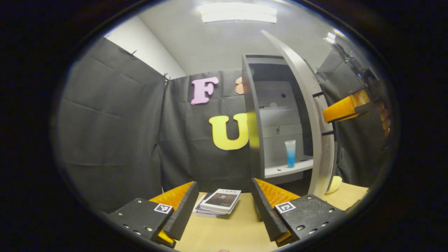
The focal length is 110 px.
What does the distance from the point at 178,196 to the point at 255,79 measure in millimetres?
881

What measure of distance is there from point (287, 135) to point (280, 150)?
12.1 centimetres

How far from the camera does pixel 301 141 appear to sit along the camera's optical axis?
653 millimetres

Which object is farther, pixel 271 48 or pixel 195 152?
pixel 271 48

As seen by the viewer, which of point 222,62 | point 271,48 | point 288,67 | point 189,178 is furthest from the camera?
point 222,62

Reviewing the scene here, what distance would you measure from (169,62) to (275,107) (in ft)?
7.20

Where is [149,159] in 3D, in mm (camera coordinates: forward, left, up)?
(766, 624, -305)

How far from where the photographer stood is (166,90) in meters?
1.09

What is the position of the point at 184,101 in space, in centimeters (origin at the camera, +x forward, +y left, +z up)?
(106.3, 39.3, 30.4)

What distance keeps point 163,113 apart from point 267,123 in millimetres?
952

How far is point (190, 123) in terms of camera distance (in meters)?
1.01

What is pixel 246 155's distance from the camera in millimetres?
919

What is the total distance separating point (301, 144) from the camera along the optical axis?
0.65 m

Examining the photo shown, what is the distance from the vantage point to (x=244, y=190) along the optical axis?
879 mm

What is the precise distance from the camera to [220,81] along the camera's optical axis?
1.11 m

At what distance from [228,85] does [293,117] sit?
2.356 feet

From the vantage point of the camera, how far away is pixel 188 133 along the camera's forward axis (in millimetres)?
988

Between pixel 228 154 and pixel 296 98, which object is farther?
pixel 228 154

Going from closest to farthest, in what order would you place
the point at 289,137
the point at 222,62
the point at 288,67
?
the point at 288,67, the point at 289,137, the point at 222,62

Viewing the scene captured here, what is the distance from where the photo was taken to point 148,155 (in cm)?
76.2

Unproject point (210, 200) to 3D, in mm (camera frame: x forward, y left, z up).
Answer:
(519, 72, -485)

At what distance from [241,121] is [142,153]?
900 millimetres

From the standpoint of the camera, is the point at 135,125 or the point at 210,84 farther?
the point at 210,84
